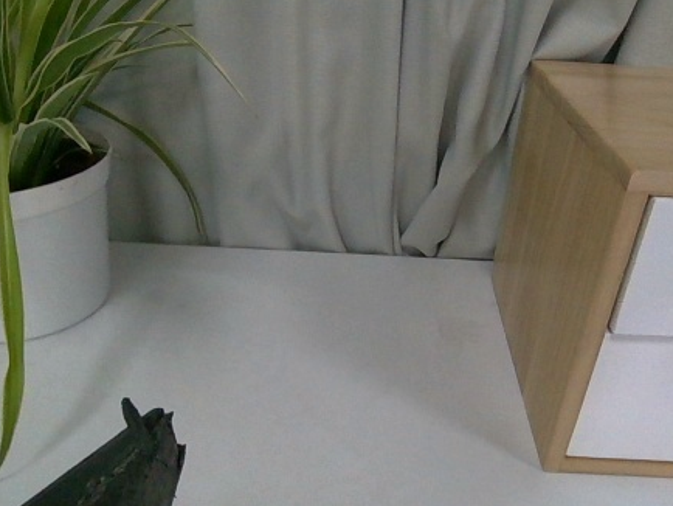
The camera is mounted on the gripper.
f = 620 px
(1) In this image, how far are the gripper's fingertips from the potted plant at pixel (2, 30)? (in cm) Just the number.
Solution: 40.0
